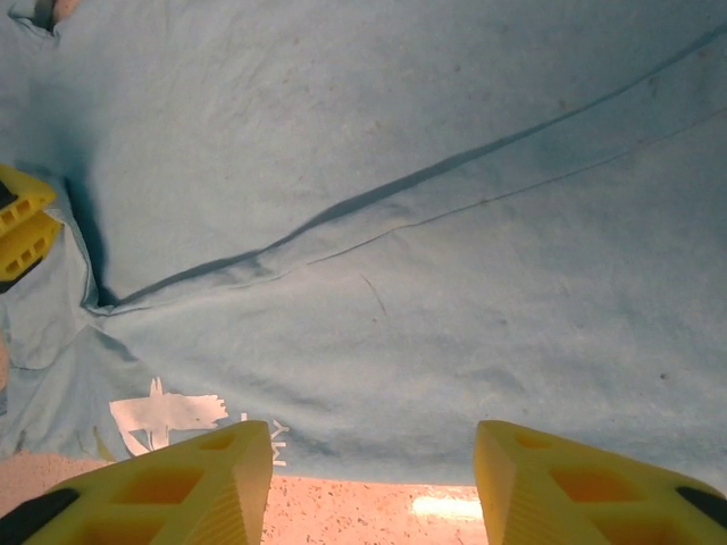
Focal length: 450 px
the surface at (26, 60) depth value (inches) = 15.4
sensor-to-surface at (408, 483) distance (inches) = 8.0
closer one (the surface at (304, 355), the surface at (164, 244)) = surface at (304, 355)
distance from camera to the surface at (424, 349) (inches) = 7.6
